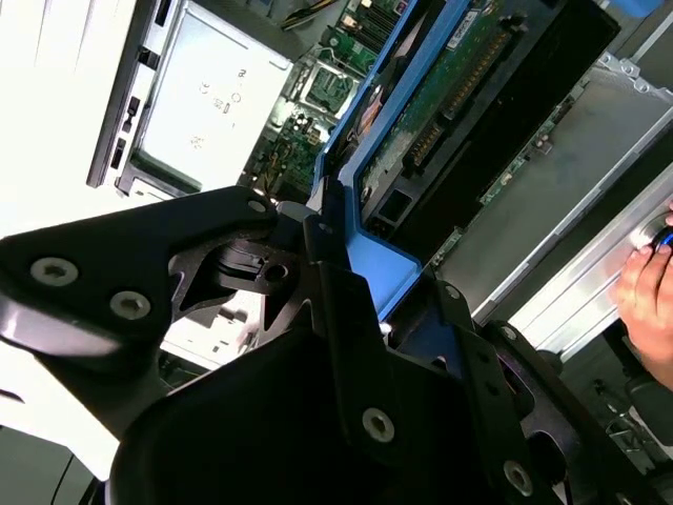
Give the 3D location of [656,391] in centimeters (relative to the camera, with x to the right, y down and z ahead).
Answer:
(60.3, 26.5, 77.2)

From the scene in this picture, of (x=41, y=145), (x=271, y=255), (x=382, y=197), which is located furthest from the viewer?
(x=41, y=145)

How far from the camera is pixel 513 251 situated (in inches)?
15.15

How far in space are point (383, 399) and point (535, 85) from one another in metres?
0.090

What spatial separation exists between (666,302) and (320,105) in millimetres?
458

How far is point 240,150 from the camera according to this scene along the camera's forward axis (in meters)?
0.314

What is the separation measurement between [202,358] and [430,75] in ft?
2.001

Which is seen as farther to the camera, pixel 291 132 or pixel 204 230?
pixel 291 132

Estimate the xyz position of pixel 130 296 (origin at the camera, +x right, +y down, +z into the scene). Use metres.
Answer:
(-0.034, 0.008, 0.069)

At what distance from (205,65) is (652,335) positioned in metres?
0.590

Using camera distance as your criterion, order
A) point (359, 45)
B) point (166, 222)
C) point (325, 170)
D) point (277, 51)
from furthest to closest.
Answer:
point (359, 45)
point (277, 51)
point (325, 170)
point (166, 222)

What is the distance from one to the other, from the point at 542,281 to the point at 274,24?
327 millimetres

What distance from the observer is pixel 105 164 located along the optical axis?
31.1 centimetres

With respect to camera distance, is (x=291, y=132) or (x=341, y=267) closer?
(x=341, y=267)

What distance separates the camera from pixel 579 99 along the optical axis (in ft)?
1.355

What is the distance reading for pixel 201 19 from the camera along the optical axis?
269 mm

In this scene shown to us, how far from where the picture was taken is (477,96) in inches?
4.46

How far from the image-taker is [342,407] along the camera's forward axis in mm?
66

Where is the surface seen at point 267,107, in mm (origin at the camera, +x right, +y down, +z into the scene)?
(-48, -102, 296)

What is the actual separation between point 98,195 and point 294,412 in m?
0.318

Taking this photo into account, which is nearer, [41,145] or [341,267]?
[341,267]

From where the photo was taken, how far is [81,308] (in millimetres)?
63

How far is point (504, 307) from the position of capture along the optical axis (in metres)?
0.357
